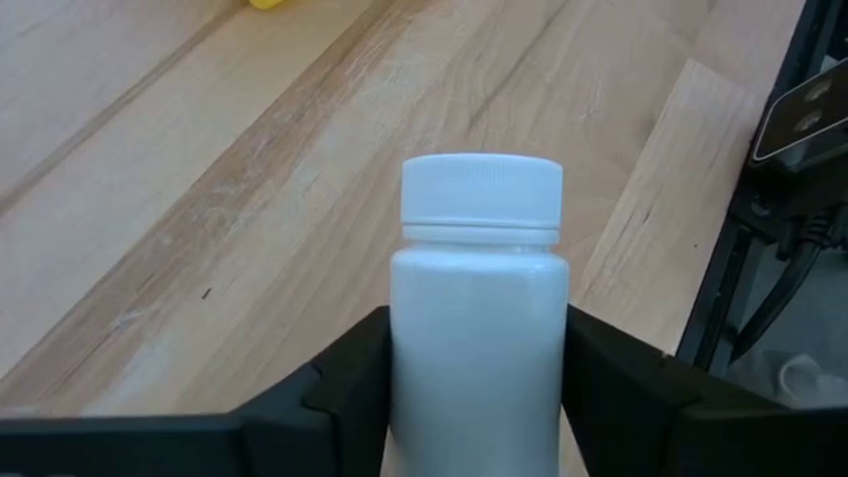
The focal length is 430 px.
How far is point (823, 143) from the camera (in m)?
0.157
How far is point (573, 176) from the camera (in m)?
0.180
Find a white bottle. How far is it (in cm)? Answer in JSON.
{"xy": [478, 273], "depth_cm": 7.9}
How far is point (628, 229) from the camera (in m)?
0.176
